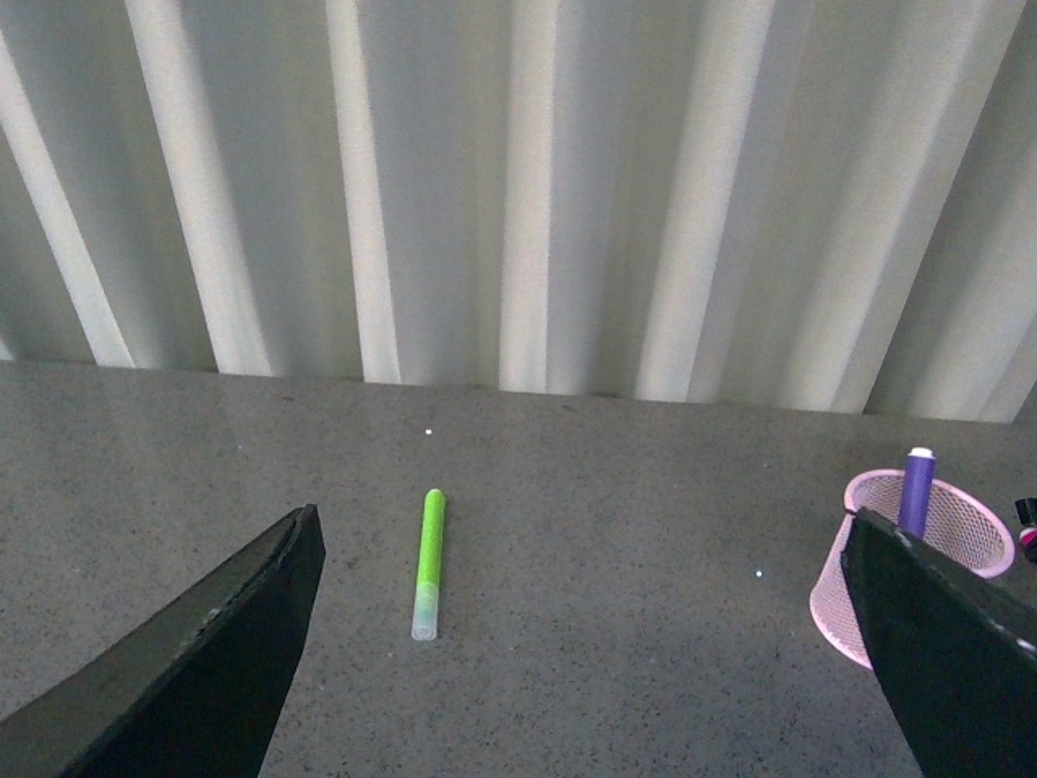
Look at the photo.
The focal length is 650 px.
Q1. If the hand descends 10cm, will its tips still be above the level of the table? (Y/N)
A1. Y

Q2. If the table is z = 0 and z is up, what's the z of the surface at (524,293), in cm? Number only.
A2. 11.6

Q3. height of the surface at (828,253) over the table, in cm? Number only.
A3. 16.3

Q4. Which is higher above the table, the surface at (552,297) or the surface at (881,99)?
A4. surface at (881,99)

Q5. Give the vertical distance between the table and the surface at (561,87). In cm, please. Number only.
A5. 30.0

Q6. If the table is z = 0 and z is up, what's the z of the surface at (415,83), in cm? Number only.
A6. 29.6

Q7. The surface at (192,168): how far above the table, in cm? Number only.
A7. 22.2

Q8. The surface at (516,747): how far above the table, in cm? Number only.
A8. 0.0

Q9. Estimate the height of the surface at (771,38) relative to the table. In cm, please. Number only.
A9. 34.1

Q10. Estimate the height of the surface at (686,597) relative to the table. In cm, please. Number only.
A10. 0.0

